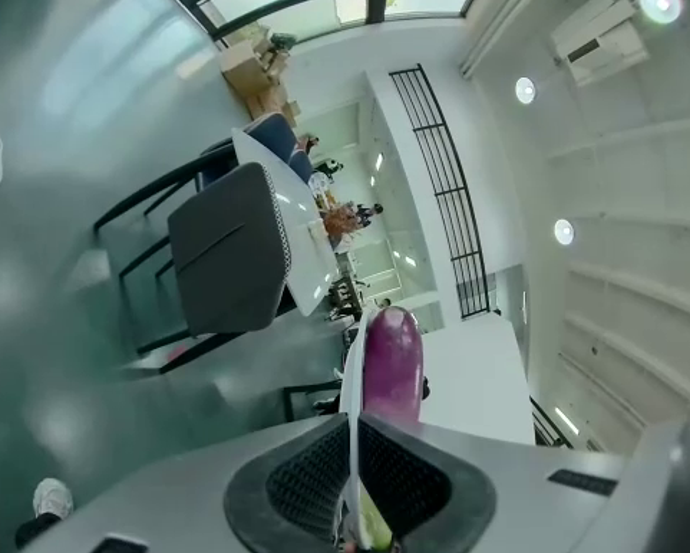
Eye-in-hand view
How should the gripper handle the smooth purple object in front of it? It should grasp the object gently but securely, so that the smooth surface is neither bruised nor allowed to slip.
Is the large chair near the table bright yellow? No, the large chair near the table is not bright yellow.
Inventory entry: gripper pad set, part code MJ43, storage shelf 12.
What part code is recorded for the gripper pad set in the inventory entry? The recorded part code is MJ43.
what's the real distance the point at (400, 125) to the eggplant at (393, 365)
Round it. 18 feet
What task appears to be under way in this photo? A gripper appears to be positioned for handling items on a tabletop, possibly to pick up or move one of them.
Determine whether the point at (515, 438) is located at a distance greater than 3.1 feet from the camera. Yep
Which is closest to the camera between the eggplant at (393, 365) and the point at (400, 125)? The eggplant at (393, 365)
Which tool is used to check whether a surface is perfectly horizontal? A spirit level.
